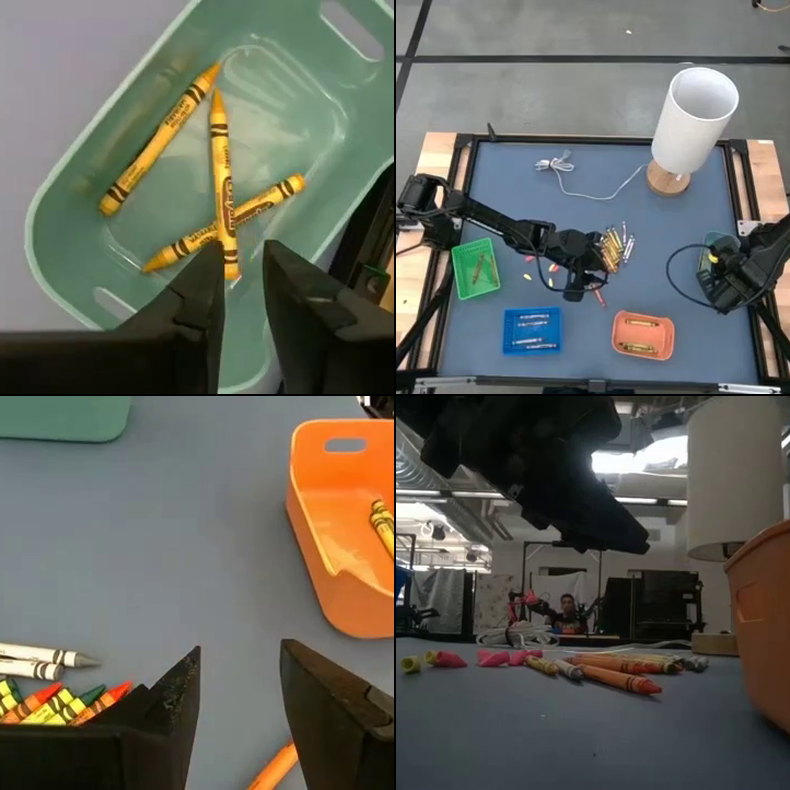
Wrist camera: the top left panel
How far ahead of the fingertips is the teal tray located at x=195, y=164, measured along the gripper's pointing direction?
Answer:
0.078 metres in the pointing direction.
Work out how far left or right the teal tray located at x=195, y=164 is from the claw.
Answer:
It comes to 0.021 metres left.
